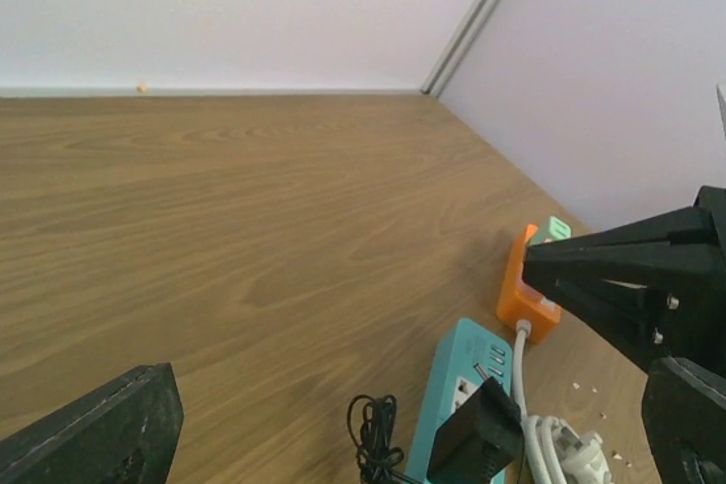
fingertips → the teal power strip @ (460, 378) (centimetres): 26.3
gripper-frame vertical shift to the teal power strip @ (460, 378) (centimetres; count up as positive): -17.8
